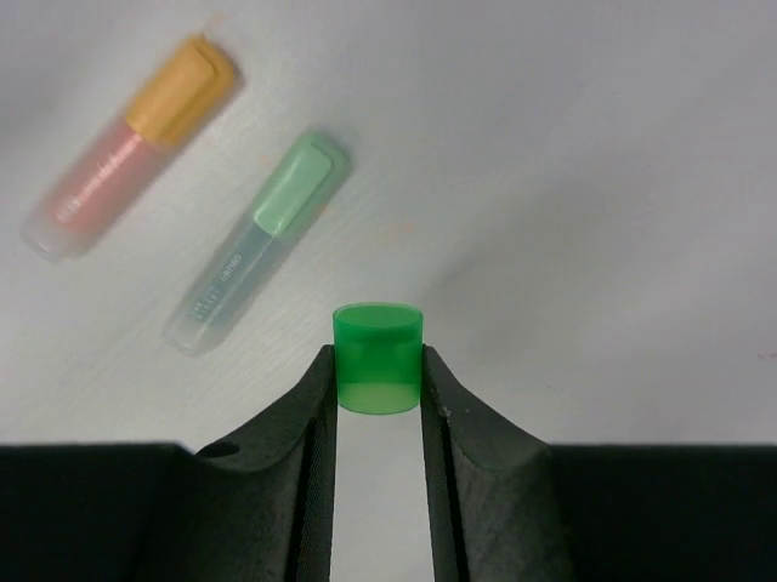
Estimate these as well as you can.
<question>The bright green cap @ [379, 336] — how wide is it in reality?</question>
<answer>about 2.4 cm</answer>
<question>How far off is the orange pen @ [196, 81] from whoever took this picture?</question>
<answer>about 18.6 cm</answer>
